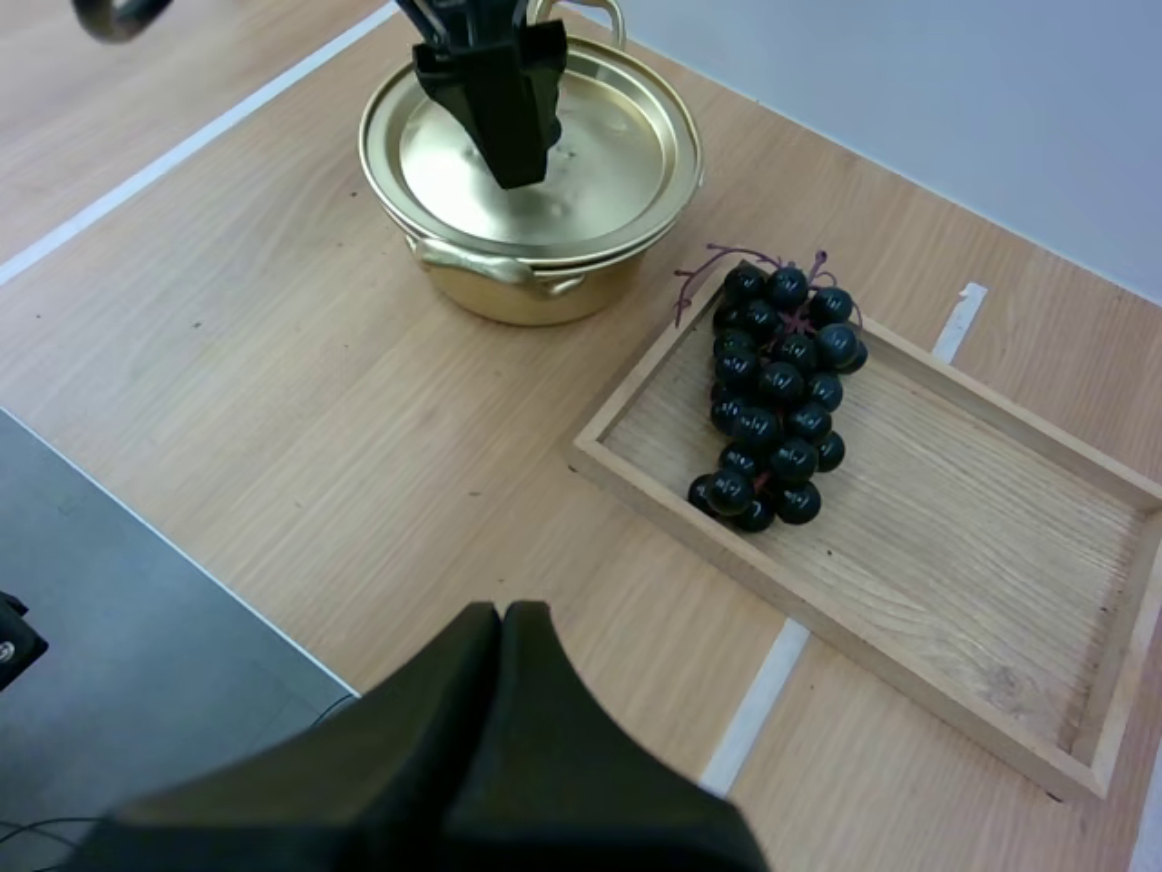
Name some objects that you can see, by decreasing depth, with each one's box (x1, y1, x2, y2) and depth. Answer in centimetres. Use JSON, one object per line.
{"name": "gold pot lid", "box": [359, 36, 703, 269], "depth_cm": 35.5}
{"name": "wooden tray", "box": [574, 280, 1162, 798], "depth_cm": 33.6}
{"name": "black grape bunch", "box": [688, 253, 868, 532], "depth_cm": 32.9}

